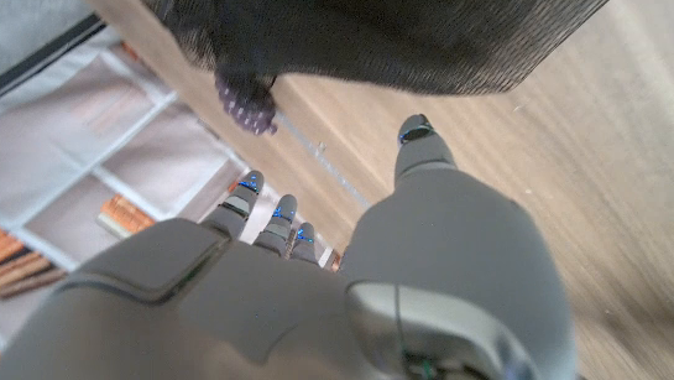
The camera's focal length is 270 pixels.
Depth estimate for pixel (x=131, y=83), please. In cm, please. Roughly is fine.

61 centimeters

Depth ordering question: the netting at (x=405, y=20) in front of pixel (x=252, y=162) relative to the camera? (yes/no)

Yes

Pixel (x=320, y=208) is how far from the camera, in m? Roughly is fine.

0.61 meters

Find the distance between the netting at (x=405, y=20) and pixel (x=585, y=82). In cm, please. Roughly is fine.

14 centimeters

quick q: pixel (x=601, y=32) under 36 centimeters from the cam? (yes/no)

Yes

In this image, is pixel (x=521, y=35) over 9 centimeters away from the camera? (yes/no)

Yes

